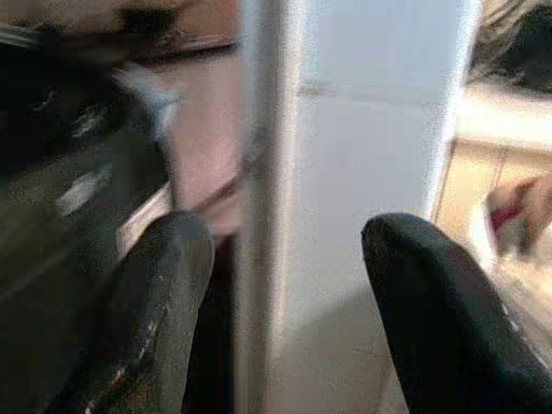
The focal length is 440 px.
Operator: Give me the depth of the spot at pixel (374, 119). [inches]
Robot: Roughly 14.9 in from the viewpoint.
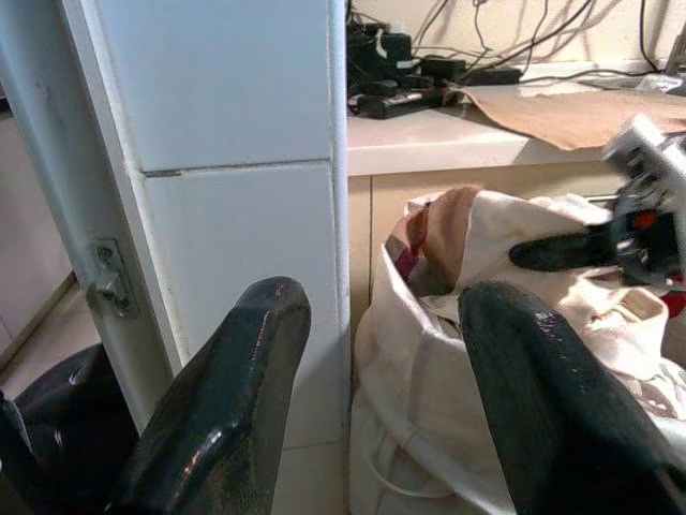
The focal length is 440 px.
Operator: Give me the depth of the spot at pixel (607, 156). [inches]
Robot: Roughly 11.7 in from the viewpoint.
